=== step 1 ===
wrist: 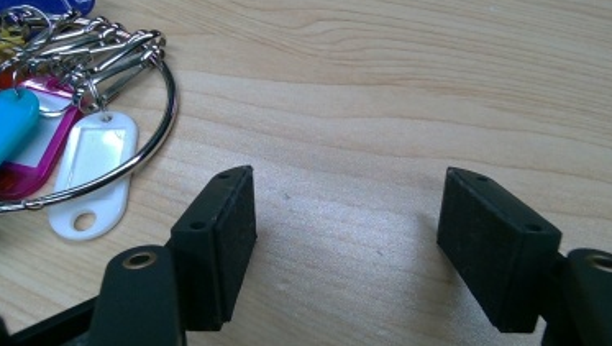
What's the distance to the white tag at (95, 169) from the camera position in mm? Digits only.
118

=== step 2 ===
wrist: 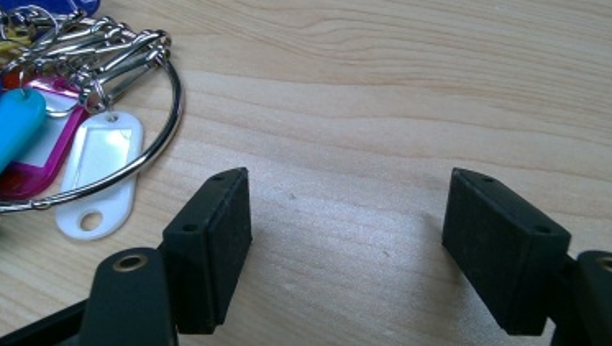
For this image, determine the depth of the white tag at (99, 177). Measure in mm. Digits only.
117

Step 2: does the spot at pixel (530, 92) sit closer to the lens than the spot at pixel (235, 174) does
no

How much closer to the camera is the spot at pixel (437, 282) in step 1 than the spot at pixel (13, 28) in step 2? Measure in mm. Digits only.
34

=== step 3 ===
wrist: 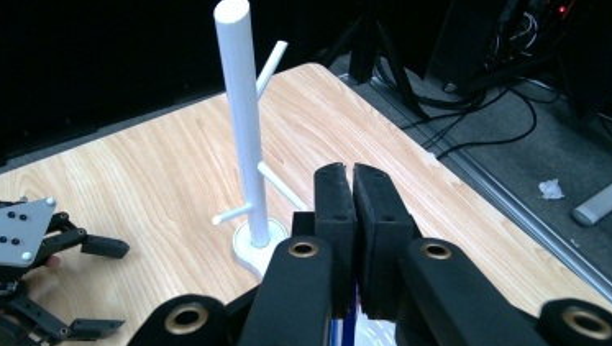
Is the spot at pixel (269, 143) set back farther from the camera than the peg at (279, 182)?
yes

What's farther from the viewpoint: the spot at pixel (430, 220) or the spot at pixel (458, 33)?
spot at pixel (458, 33)

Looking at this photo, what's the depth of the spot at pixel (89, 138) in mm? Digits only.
1398

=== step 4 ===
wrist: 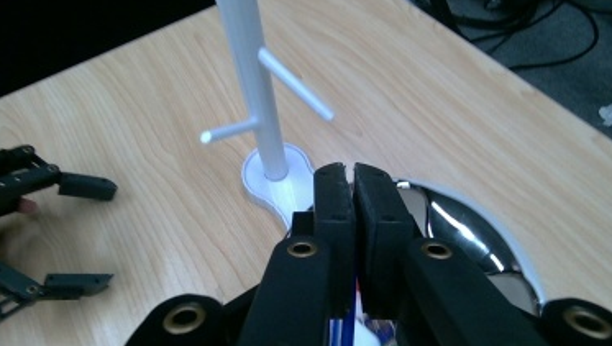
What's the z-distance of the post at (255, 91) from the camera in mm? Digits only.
214

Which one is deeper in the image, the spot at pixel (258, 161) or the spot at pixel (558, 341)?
spot at pixel (258, 161)

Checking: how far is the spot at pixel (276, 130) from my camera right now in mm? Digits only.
249

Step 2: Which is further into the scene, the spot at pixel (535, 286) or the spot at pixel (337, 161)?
spot at pixel (337, 161)

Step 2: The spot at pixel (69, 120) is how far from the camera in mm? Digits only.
126

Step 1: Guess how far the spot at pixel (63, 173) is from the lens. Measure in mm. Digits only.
117

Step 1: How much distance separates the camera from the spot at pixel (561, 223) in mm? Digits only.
108

